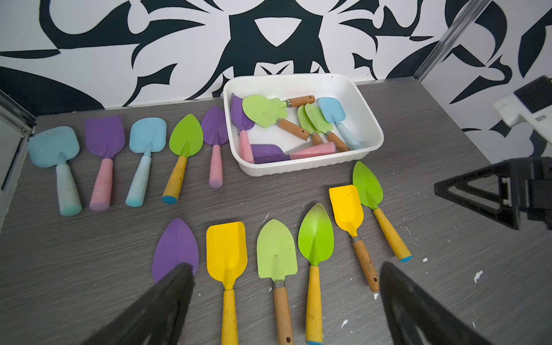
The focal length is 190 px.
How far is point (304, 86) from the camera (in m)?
0.545
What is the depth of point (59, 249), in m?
0.314
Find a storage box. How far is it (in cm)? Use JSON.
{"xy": [284, 86], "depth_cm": 52.5}
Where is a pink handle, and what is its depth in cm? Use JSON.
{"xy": [100, 200], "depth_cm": 33.1}
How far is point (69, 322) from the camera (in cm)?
27.4
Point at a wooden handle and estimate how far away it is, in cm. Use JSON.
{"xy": [371, 273], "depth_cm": 34.0}
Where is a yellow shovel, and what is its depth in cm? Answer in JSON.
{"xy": [227, 250], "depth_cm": 33.4}
